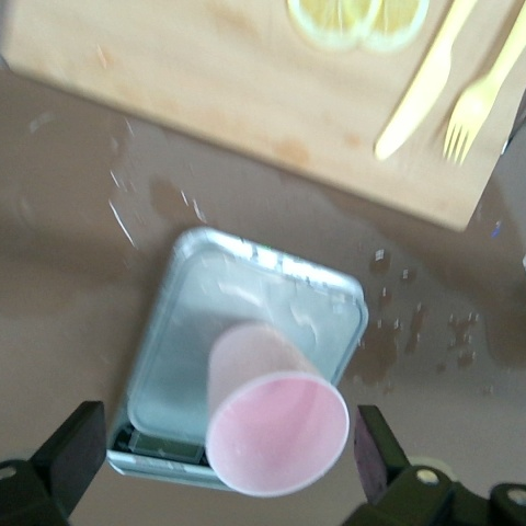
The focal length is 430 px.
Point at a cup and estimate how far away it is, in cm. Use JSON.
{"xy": [260, 457], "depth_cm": 24.6}
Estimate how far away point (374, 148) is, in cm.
29.2
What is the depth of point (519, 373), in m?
0.406
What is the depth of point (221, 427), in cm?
23.1
